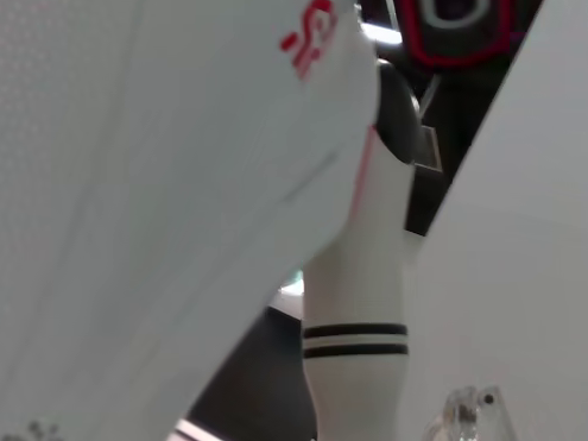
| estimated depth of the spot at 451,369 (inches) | 30 |
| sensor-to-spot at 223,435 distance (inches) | 183 |
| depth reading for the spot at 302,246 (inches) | 14 |
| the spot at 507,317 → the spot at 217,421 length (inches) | 164 |
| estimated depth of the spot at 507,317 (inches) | 30 |
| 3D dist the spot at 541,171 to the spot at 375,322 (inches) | 18 |
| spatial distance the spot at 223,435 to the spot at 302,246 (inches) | 178 |
